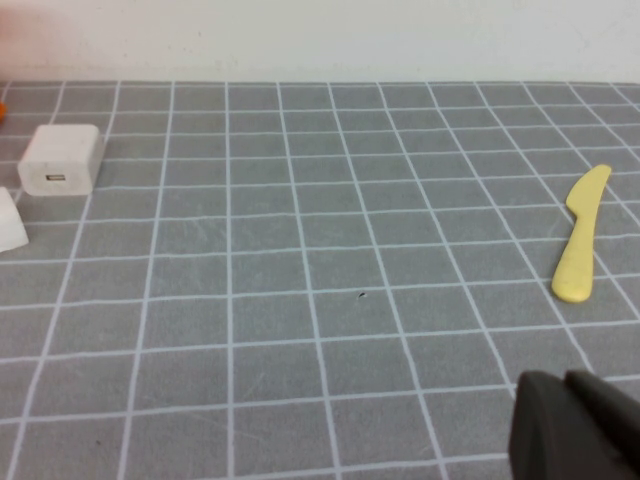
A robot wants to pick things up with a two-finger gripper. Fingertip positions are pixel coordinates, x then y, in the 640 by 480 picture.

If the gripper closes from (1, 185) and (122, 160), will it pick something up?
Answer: Yes

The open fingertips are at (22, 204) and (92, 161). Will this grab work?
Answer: No

